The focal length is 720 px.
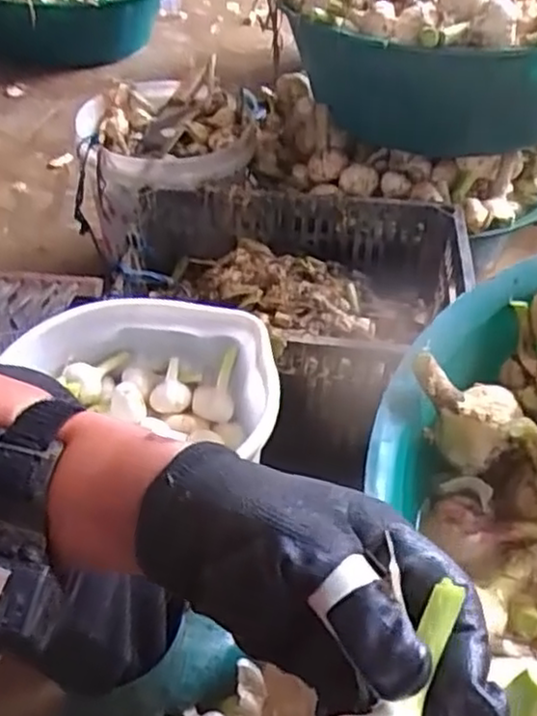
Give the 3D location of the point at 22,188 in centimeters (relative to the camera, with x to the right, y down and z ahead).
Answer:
(-47.3, -32.4, 139.4)

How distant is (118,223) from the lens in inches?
42.97

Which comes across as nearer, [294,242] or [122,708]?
[122,708]

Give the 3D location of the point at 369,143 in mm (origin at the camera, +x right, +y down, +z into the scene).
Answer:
(155, -328, 1131)

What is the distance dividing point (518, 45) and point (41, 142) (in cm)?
105.4

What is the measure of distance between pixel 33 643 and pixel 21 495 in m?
0.059

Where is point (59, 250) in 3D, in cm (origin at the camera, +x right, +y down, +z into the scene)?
(-37.5, -19.1, 129.5)

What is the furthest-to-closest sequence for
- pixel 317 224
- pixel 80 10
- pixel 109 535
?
1. pixel 80 10
2. pixel 317 224
3. pixel 109 535

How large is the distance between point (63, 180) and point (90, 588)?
3.548ft

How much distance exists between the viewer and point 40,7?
5.272 feet

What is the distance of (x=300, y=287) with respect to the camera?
3.022 ft

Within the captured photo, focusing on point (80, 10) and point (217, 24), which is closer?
point (80, 10)

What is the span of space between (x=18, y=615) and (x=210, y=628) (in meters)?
0.471

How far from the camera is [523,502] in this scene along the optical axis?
0.497 metres

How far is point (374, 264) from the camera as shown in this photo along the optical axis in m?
1.024

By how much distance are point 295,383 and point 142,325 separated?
18.6 cm

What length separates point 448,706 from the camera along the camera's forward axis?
0.238 m

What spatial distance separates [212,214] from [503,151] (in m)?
0.426

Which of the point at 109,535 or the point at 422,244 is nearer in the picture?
the point at 109,535

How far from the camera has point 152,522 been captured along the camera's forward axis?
29.5cm

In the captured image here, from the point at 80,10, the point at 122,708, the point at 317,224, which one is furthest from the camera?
the point at 80,10

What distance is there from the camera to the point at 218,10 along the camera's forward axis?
2.012 metres

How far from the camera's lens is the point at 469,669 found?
9.37 inches
